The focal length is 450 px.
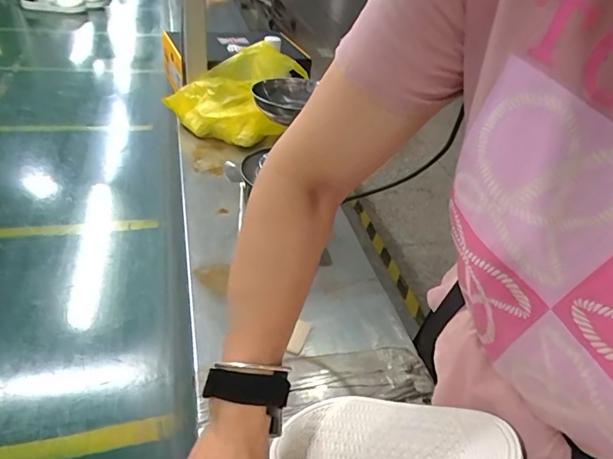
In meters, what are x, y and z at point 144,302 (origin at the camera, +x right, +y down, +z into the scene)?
(-0.221, 0.100, 0.615)

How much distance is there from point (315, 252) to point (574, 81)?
0.690 ft

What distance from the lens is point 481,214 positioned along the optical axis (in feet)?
0.885

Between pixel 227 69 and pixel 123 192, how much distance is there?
0.379 m

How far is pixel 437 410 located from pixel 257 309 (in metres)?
0.174

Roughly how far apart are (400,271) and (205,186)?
119.1 cm

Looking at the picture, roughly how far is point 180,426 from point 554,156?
0.420 metres

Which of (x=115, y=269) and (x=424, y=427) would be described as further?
(x=115, y=269)

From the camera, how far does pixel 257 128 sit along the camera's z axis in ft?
3.085

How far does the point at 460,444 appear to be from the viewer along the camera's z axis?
13.39 inches

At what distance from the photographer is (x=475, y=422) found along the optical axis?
1.150 ft

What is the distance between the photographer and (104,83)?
135.5cm

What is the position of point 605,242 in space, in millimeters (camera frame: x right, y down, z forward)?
(146, 6, 221)

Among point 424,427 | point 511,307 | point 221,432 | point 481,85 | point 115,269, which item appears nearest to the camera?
point 481,85

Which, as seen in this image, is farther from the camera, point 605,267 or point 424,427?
point 424,427

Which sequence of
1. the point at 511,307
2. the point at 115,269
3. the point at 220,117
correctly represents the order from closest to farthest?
the point at 511,307 → the point at 115,269 → the point at 220,117

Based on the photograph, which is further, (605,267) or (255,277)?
(255,277)

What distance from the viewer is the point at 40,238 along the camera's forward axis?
685 mm

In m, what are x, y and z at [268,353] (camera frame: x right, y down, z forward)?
(-0.028, 0.092, 0.334)

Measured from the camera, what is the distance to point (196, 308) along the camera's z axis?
57.0cm

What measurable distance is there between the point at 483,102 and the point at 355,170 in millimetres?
115

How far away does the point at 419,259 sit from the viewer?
1.934 meters

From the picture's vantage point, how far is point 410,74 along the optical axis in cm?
27.4
